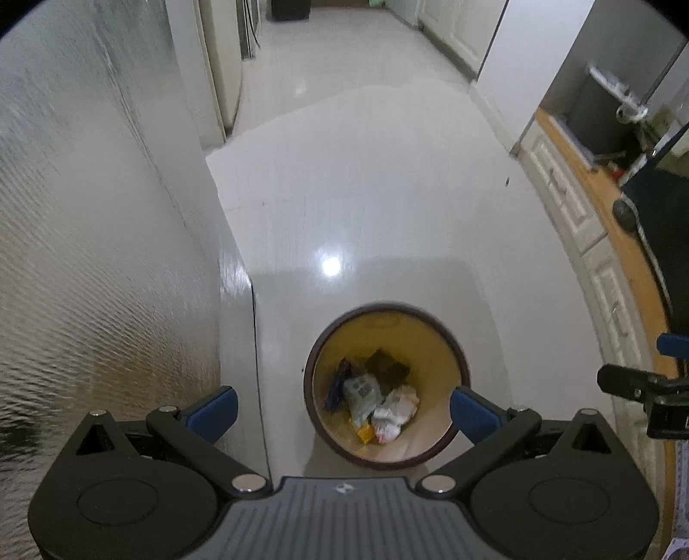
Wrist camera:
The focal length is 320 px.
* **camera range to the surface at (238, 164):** 87.6 centimetres
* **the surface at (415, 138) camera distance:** 98.1 centimetres
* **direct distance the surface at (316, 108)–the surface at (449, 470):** 122.8 centimetres
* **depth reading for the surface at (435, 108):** 107.1 centimetres
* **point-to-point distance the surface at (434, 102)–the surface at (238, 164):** 84.3 centimetres
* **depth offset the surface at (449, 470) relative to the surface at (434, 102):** -102.2 centimetres
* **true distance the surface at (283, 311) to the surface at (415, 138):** 76.2 centimetres
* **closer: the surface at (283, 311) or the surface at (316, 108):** The surface at (283, 311)
